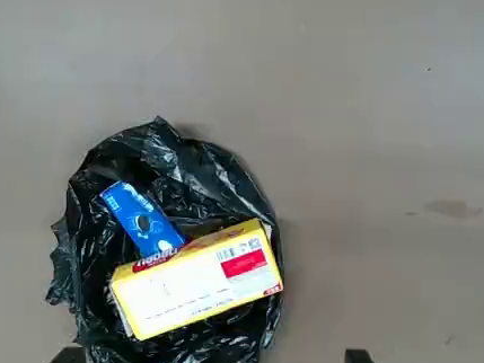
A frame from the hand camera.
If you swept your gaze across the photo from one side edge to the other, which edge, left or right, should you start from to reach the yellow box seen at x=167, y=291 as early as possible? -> Left.
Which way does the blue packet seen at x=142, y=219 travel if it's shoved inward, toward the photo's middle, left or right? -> Right.
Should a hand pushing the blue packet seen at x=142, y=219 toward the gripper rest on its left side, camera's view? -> Yes.
